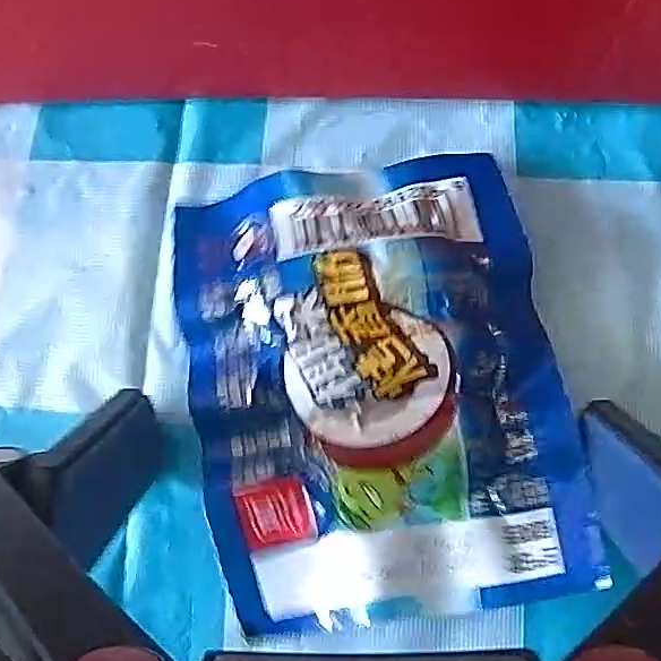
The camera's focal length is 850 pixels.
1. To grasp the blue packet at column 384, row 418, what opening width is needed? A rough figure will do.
About 7 cm.
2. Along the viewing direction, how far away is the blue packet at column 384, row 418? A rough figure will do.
About 14 cm.
